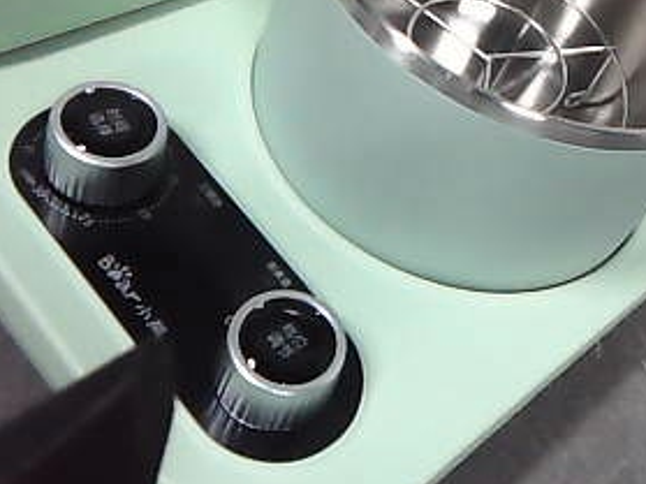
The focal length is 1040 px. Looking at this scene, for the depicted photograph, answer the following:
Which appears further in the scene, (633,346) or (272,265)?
(633,346)

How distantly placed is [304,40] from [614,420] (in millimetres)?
191

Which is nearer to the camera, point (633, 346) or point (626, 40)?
point (626, 40)

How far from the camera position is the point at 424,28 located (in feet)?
1.203

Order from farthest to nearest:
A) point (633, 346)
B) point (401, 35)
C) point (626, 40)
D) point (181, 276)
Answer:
point (633, 346), point (626, 40), point (181, 276), point (401, 35)

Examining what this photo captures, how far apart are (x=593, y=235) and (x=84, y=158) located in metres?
0.155

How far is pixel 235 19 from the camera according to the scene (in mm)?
382

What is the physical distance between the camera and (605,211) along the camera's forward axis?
0.314m

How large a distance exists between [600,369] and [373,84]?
0.175 m

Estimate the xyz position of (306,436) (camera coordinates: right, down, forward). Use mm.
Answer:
(-4, 53, 299)

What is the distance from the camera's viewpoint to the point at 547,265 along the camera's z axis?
33.5 centimetres

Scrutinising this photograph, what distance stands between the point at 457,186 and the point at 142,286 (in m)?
0.093

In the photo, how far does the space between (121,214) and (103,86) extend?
0.039m

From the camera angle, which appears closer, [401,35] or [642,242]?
[401,35]

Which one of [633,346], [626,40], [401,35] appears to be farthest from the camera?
[633,346]

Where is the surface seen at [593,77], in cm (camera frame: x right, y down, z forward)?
(9.8, -5.9, 36.7)

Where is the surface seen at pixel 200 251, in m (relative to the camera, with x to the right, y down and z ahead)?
(-0.036, 0.002, 0.322)

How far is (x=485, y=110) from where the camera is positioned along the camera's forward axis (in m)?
0.276

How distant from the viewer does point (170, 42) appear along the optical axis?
369mm

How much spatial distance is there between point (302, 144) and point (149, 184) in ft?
0.154

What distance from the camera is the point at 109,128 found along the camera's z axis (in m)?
0.318

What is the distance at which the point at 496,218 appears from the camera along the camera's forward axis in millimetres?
310

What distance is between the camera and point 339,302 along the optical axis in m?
0.327
